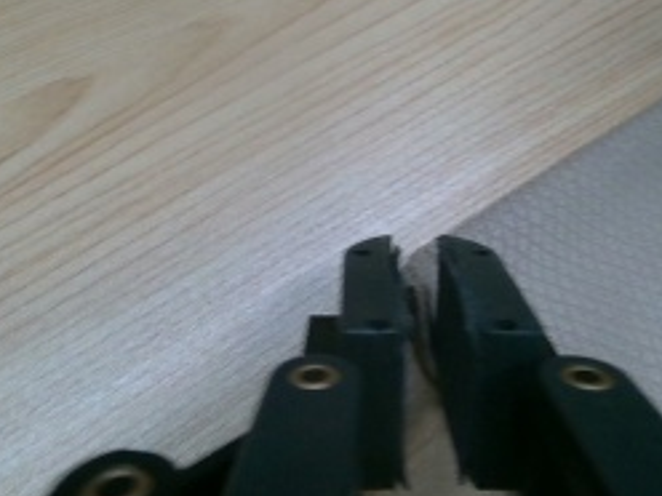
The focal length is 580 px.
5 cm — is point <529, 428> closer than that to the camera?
no
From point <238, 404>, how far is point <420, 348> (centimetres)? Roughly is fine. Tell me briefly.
The segment joining point <238, 404> and point <420, 348> has a length of 4 cm.
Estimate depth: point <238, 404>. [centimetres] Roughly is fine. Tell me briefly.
The distance between the lens and point <238, 404> is 11 cm.
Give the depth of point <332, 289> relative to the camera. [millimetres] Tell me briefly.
The range from the camera to point <332, 289> is 116 mm.
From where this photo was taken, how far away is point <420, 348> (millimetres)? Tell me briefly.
Point <420, 348> appears at a camera distance of 94 mm.
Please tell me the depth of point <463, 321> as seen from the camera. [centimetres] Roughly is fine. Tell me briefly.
The distance from the camera to point <463, 321> is 8 cm.
